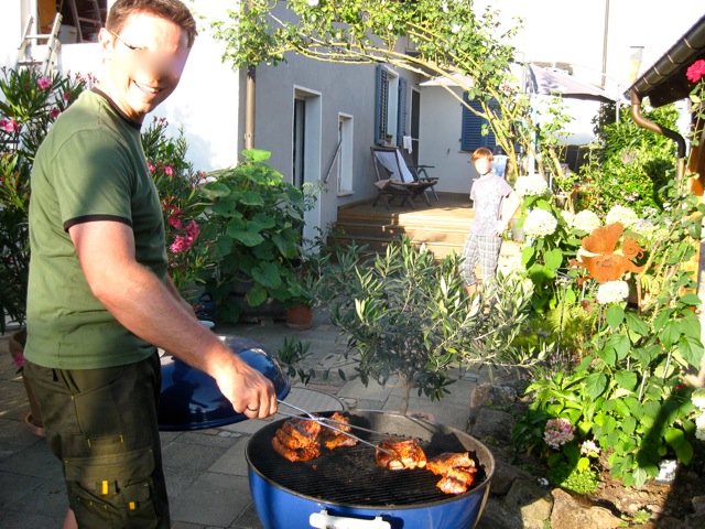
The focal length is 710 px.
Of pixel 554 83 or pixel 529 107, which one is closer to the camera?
pixel 529 107

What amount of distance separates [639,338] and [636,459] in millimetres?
562

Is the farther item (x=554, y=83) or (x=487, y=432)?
(x=554, y=83)

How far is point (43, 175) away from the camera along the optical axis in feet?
6.11

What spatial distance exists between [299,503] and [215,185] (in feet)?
15.8

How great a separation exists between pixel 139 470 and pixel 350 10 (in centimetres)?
684

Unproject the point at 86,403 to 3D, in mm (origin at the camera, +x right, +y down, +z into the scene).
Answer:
(-717, 376, 1913)

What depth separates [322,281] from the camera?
11.3 feet

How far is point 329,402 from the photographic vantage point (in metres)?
4.96

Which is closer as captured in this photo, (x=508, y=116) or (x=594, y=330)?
(x=594, y=330)

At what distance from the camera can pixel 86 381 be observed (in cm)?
192

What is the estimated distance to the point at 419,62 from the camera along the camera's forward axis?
816cm

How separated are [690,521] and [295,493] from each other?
172 centimetres

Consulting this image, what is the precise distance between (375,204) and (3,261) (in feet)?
27.8

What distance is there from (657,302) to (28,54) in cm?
735

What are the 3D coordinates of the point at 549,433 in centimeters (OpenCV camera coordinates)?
(96, 83, 348)

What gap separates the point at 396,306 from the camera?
3379 millimetres

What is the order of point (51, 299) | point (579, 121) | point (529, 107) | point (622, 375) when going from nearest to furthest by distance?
point (51, 299) → point (622, 375) → point (529, 107) → point (579, 121)

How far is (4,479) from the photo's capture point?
3732mm

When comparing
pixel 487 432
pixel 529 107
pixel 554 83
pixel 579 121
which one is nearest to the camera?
pixel 487 432

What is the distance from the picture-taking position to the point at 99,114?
186 cm

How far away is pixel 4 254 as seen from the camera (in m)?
4.21

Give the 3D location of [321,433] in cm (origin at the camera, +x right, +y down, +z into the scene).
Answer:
(-13, 68, 287)
